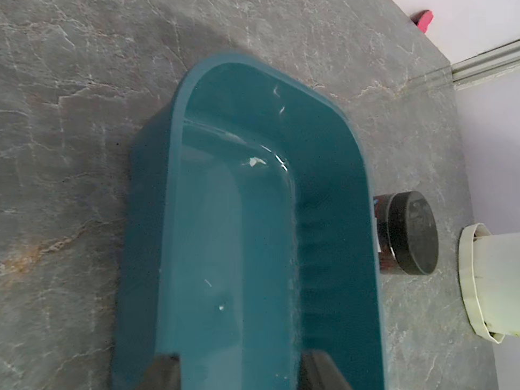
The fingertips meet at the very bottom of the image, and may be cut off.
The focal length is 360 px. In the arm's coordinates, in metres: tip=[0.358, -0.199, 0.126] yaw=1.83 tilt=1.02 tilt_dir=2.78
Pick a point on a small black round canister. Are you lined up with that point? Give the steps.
Small black round canister: at (406, 222)
Spot straight below the gripper: (75, 335)
Offset right in the picture ≈ 0.239 m
Offset up in the picture ≈ 0.067 m
Picture right, in the arm's axes = (cos(yaw), sin(yaw)) = (cos(1.83), sin(1.83)) = (-0.256, 0.967)
Picture up, in the arm's axes = (-sin(yaw), cos(yaw)) = (-0.967, -0.256)
Move = offset right · picture right + offset up · picture up = 0.239 · (-0.256, 0.967) + 0.067 · (-0.967, -0.256) = (-0.126, 0.214) m
New position = tip + move = (0.358, -0.199) + (-0.126, 0.214) = (0.232, 0.015) m
Length of the move = √((-0.126)² + 0.214²) = 0.248 m
Lined up (within 0.02 m)? 0.248 ≥ 0.02, so no
